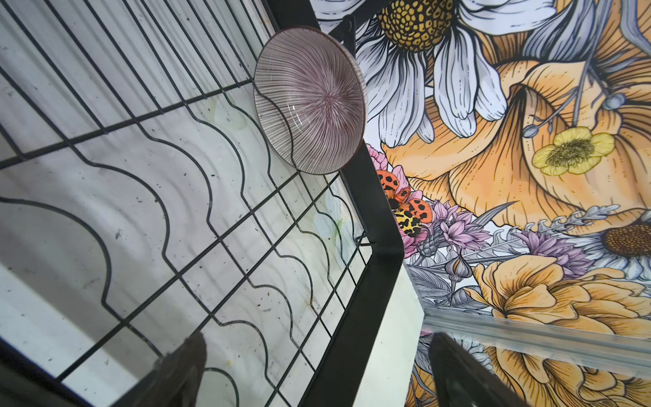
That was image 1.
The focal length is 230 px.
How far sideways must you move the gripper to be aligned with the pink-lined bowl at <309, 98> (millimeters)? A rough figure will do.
left 7 mm
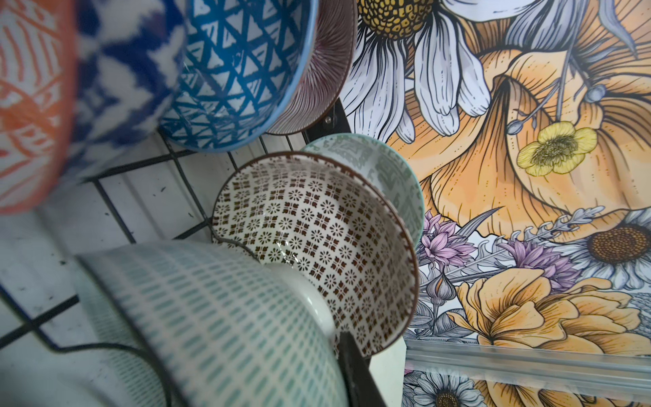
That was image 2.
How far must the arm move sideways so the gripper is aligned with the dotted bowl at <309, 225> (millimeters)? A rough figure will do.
left 5 mm
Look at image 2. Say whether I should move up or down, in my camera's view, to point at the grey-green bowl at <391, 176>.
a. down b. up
b
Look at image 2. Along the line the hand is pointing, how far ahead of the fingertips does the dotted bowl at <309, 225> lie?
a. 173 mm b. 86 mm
b
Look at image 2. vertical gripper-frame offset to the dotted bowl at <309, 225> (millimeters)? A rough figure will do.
up 5 mm
